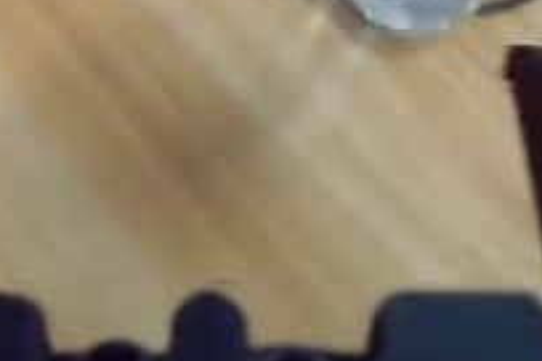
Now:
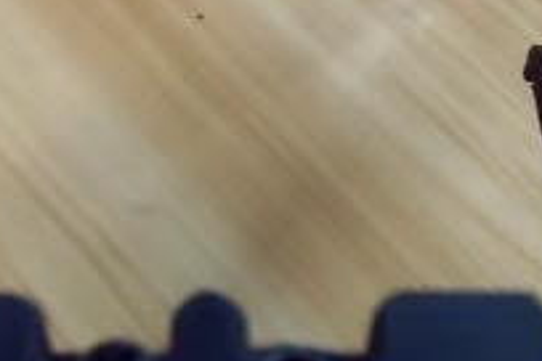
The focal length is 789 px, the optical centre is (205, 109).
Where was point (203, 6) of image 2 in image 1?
[163, 67]
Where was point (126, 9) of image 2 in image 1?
[87, 66]
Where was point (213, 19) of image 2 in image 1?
[172, 81]
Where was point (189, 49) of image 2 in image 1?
[148, 110]
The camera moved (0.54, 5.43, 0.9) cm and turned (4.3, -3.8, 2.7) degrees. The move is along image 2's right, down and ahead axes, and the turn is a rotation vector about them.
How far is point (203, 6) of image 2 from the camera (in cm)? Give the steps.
In image 1: (163, 67)
Lens distortion: small
With the camera's turn undone = (163, 67) rotated by (-4.3, 3.8, -2.7) degrees = (215, 127)
Parallax in y = 127 - 6 = 121 px
Pixels from centre = 127 - 109 = 18 px
Depth = (focal length * move down - pixels from centre * move ahead) / parallax = (789 * 5.43 - 18 * 0.9) / 121 = (4284.27 - 16.2) / 121 = 4268.07 / 121 = 35.3 cm
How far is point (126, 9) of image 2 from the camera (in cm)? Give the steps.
In image 1: (87, 66)
Lens distortion: small
With the camera's turn undone = (87, 66) rotated by (-4.3, 3.8, -2.7) degrees = (140, 130)
Parallax in y = 130 - 9 = 121 px
Pixels from centre = 130 - 109 = 21 px
Depth = (focal length * move down - pixels from centre * move ahead) / parallax = (789 * 5.43 - 21 * 0.9) / 121 = (4284.27 - 18.9) / 121 = 4265.37 / 121 = 35.3 cm
